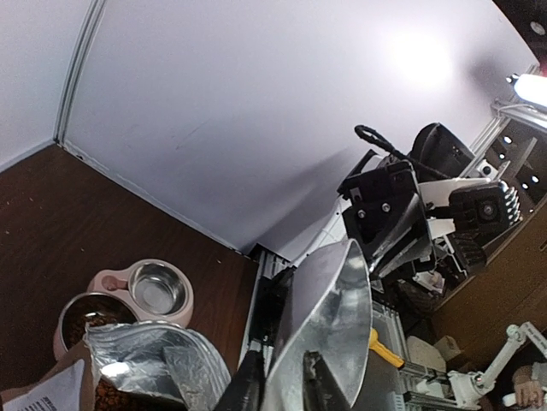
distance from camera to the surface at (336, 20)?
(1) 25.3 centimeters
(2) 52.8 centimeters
2
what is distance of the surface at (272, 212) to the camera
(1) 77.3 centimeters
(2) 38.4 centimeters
1
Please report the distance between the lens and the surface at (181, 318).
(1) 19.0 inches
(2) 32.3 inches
1
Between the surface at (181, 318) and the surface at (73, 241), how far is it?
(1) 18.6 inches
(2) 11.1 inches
2
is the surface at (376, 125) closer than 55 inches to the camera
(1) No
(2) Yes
2
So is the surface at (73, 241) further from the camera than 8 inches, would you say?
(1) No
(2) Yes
2
